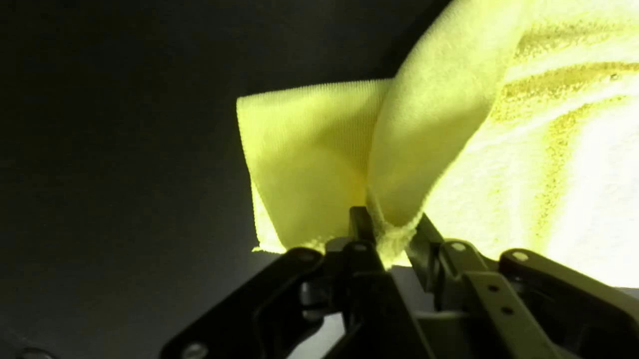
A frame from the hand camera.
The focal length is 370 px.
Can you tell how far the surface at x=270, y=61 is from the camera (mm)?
240 mm from the camera.

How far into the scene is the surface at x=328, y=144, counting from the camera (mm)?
I'd estimate 226 mm.

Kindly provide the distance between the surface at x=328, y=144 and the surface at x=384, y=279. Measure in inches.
roughly 5.3 in

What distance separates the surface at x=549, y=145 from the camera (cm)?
Depth: 23.7 cm.

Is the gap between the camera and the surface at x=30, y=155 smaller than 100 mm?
no

